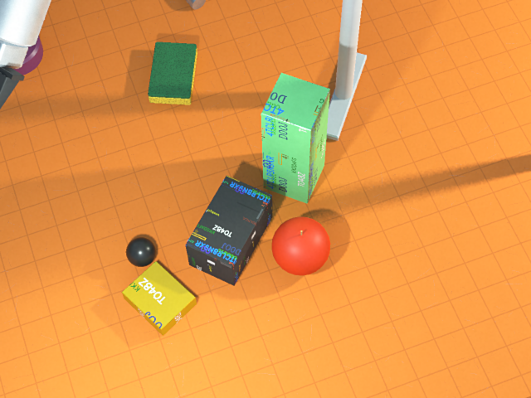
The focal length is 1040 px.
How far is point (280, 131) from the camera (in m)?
1.378
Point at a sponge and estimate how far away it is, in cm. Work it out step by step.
Pixel: (172, 73)
Edge pixels: (151, 70), (194, 75)
Span in pixels = √((194 − 151)² + (75 − 70)²) = 43 px
Physical span ≈ 6.8 cm
Distance = focal length × physical span / span in pixels = 1040 × 6.8 / 43 = 164.5 cm
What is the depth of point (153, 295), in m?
1.437
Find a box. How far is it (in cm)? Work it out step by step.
Pixel: (159, 298)
Edge pixels: (138, 277), (180, 318)
Span in pixels = √((180 − 138)² + (318 − 277)²) = 59 px
Physical span ≈ 8.4 cm
Distance = focal length × physical span / span in pixels = 1040 × 8.4 / 59 = 148.1 cm
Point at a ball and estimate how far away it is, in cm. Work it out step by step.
Pixel: (141, 252)
Edge pixels: (126, 252), (155, 252)
Span in pixels = 155 − 126 = 29 px
Physical span ≈ 4.1 cm
Distance = focal length × physical span / span in pixels = 1040 × 4.1 / 29 = 147.0 cm
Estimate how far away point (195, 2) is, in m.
1.677
